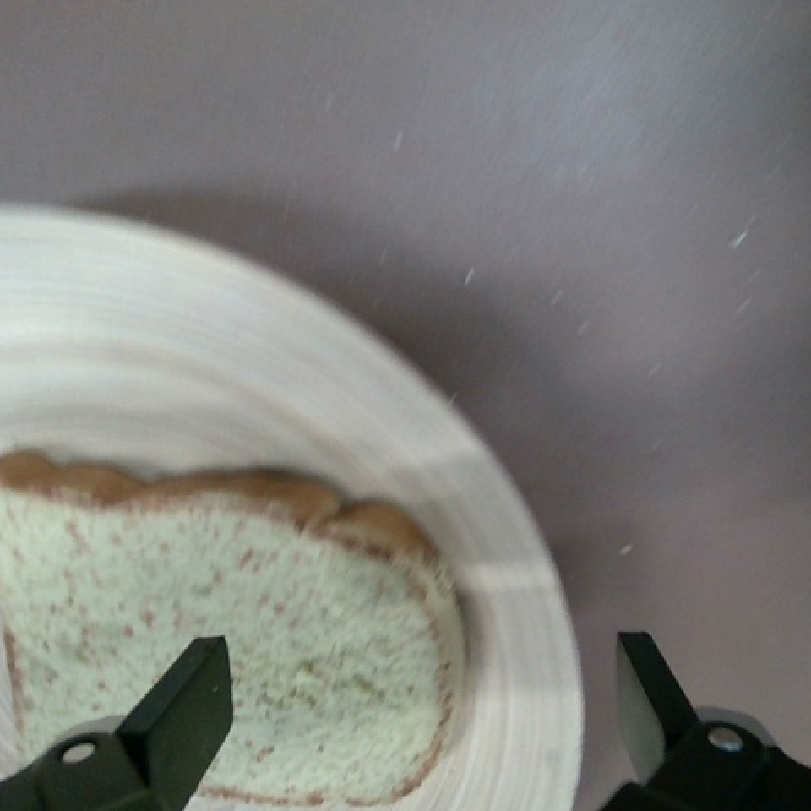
Left or right of the claw is the bread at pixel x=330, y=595?
A: right
B: left
B
Left or right of the claw is the plate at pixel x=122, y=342?
A: right
B: left
B
How much farther forward along the approach axis is the bread than the fingertips?
A: 1.1 cm
B: 0.5 cm
C: 2.3 cm
C
In the wrist camera's image, what's the vertical gap between the plate and the gripper's pointing direction?
A: down 7.6 cm
B: up 7.6 cm
B
